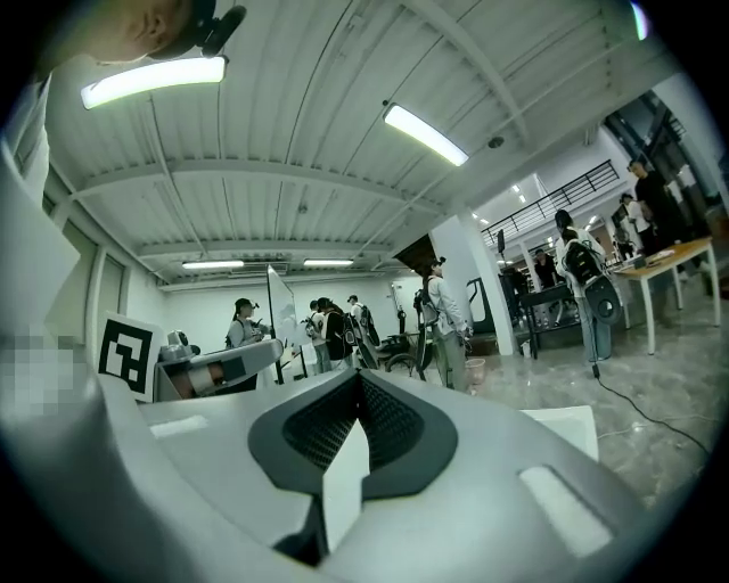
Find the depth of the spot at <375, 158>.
The camera is 1.77 meters from the spot at <375, 158>.
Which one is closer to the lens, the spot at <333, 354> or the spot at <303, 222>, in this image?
The spot at <333, 354> is nearer.
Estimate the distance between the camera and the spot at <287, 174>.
Maybe 1.54 meters.
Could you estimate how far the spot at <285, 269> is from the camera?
Close to 3.80 meters.
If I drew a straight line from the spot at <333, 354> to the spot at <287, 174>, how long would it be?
~2.12 meters
